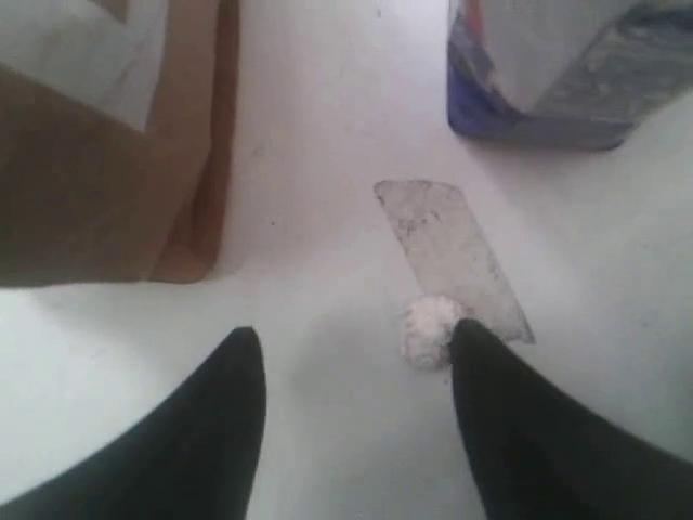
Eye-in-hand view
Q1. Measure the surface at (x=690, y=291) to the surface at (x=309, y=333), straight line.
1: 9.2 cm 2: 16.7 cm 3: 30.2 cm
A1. 1

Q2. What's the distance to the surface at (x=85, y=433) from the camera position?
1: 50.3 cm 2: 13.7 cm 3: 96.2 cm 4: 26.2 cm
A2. 2

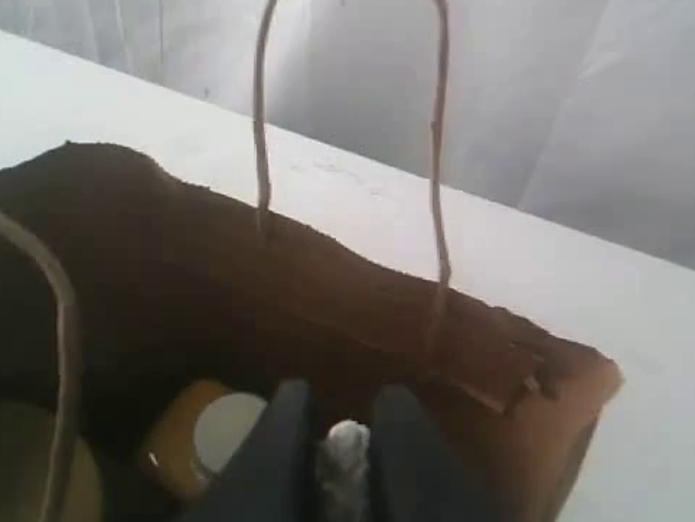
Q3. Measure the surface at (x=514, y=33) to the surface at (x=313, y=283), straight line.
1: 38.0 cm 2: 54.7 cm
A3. 1

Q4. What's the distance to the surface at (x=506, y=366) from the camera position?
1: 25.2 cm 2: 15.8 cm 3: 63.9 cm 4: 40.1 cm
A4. 1

